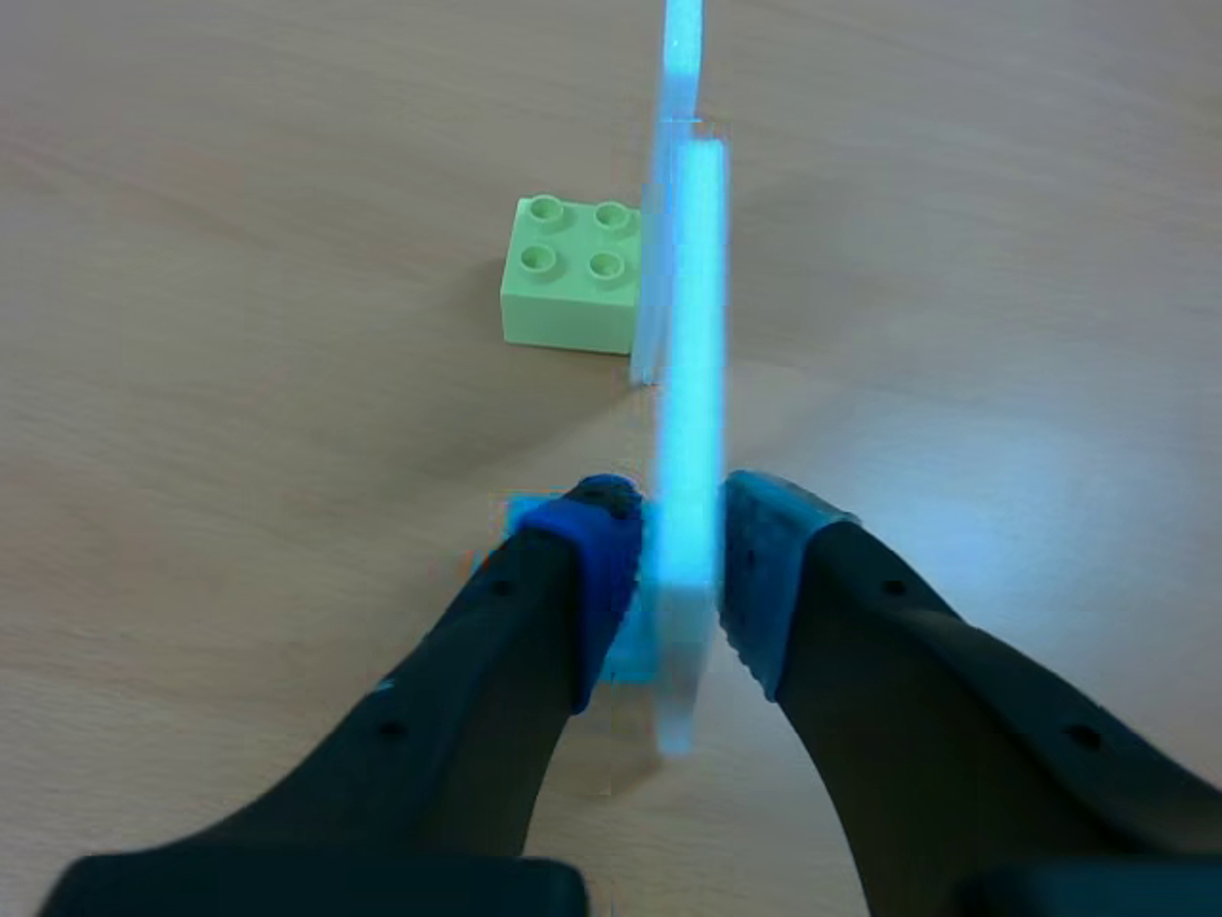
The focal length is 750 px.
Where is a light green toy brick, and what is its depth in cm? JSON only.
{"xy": [569, 285], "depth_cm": 16.9}
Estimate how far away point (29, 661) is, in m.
0.14
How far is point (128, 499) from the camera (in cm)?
15.7
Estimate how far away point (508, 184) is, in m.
0.21
